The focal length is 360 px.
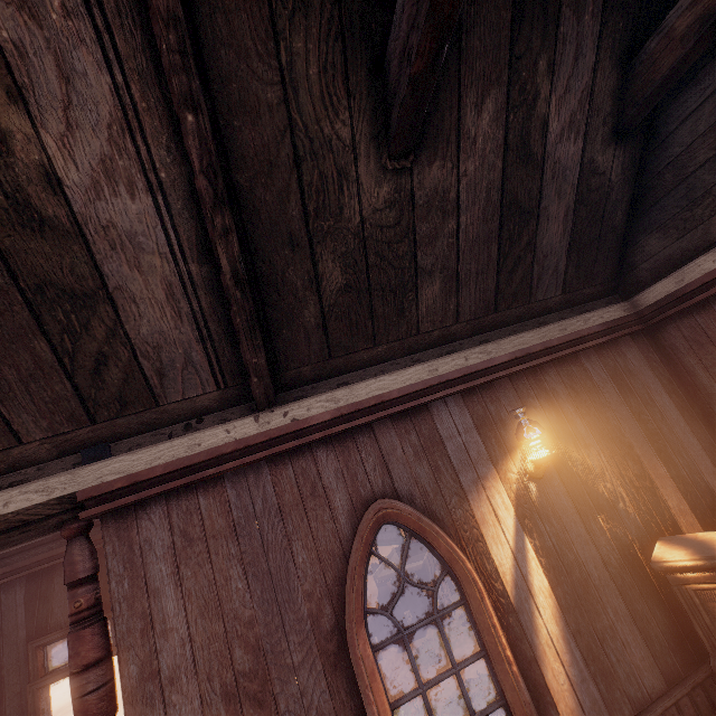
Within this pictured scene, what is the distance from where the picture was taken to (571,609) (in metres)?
3.09

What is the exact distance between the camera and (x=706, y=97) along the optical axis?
3.40 m

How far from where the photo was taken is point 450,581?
436 inches

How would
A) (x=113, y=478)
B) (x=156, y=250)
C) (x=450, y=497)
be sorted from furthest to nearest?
(x=450, y=497) → (x=113, y=478) → (x=156, y=250)

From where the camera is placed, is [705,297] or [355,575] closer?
[355,575]

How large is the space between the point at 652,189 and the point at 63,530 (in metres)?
6.54

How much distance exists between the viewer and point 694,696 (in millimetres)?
2965

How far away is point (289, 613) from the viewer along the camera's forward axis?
274 cm

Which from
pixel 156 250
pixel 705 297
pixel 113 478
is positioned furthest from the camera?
pixel 705 297

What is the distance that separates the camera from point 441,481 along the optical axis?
331 cm

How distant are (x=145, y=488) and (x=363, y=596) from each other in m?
1.92

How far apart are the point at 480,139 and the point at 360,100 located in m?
1.17

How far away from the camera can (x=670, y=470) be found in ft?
12.3

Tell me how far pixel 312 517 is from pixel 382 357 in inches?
64.7

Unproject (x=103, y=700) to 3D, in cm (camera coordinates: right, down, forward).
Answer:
(-174, 234, 244)

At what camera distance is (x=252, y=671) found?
2570mm

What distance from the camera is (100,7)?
206cm

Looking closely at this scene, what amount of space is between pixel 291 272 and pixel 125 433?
197 centimetres

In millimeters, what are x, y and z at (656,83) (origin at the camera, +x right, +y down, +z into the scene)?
(2726, -2511, 3273)

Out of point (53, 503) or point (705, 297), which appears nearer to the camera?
point (53, 503)

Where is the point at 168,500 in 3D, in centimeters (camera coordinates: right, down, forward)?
(-152, 115, 288)

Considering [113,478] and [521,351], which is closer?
[113,478]

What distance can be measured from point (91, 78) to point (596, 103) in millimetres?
4231
